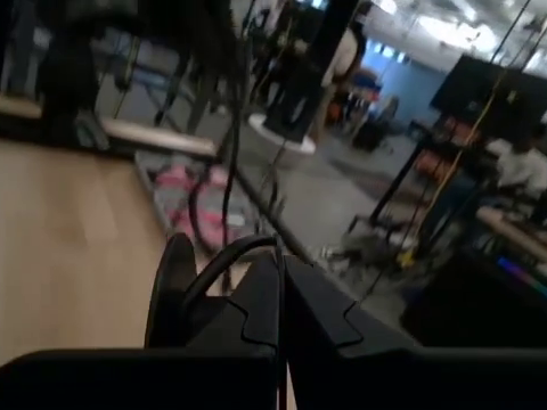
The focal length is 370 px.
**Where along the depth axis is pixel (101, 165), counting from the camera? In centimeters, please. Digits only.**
62

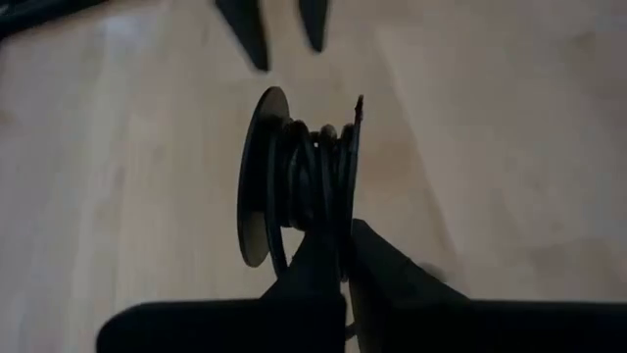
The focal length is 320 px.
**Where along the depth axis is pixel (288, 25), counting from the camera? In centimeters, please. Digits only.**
32

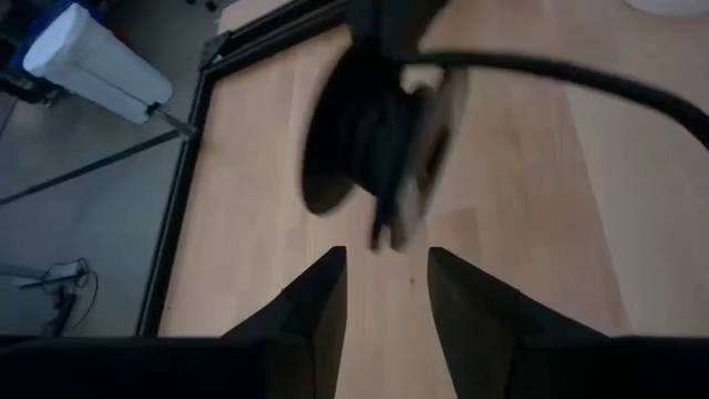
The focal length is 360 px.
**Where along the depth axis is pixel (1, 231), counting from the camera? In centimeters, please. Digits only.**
271

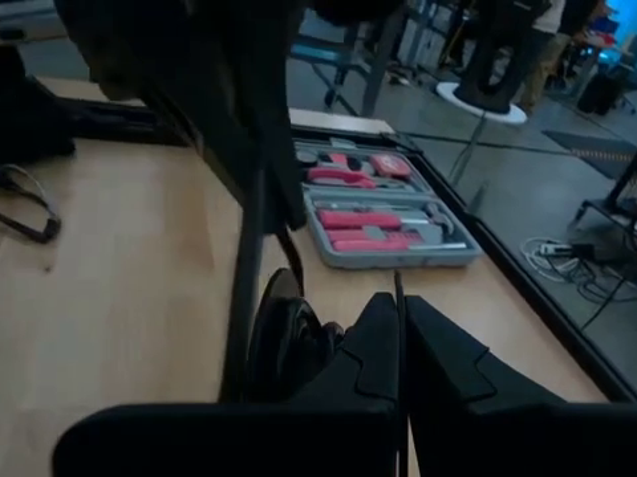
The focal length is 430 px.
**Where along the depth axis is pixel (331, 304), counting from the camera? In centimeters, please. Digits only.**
42

